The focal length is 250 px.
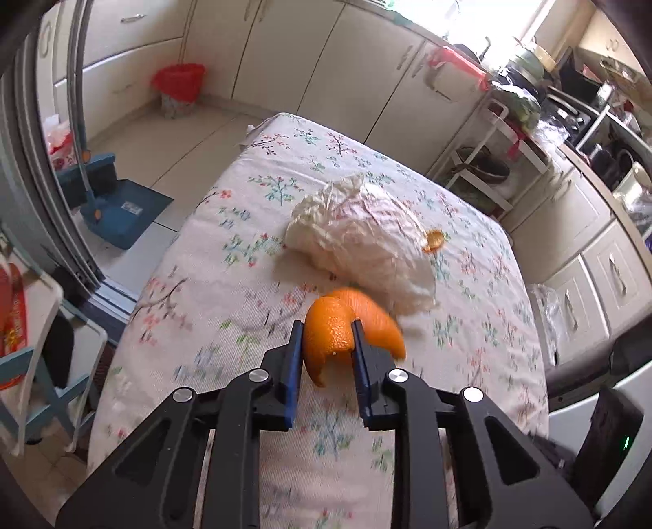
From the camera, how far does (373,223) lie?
214 millimetres

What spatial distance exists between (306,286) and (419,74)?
1.144 meters

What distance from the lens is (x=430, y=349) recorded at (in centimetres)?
21.1

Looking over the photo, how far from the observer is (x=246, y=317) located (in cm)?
16.6

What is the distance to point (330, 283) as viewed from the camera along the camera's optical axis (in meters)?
0.211

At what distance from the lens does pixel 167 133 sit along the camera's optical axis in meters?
0.869

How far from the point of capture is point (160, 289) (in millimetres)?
149

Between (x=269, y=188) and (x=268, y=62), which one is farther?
(x=268, y=62)

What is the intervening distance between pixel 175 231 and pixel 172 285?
2.027 feet

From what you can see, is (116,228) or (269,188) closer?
(269,188)

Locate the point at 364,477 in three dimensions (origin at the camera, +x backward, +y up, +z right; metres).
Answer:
(-0.126, -0.147, 0.027)

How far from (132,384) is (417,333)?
0.760 ft

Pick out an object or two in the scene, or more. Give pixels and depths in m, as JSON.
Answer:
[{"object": "red bin", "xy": [178, 82], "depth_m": 0.788}, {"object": "floral tablecloth", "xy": [468, 285], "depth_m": 0.288}]

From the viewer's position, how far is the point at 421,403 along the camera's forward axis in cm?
6.1

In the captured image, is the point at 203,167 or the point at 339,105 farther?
the point at 339,105

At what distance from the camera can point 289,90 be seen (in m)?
0.997

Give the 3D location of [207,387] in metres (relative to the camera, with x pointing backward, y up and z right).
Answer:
(-0.129, -0.075, -0.072)

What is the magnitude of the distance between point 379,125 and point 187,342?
4.026 feet
